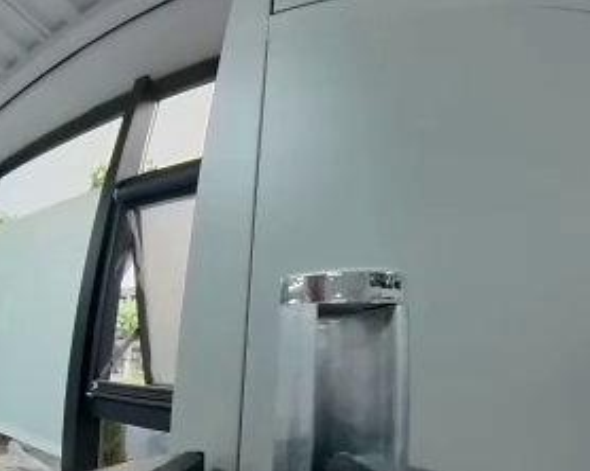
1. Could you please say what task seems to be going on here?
The gripper seems to be approaching the shiny metal handle on the flat panel, perhaps to open it.
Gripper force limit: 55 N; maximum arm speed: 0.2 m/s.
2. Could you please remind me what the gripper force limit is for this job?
The gripper force limit is 55 N.
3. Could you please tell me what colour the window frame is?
Black or dark grey.
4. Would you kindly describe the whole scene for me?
A smooth, pale grey-green panel fills the right side of the view, with a shiny metal fitting on its lower part. To the left is a dark-framed window with a tilted-open pane, and some greenery is visible outside. The edge of a ceiling shows in the top left corner.
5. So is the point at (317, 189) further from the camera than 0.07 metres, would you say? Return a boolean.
True
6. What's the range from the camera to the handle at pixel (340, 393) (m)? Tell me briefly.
Maybe 0.095 metres.
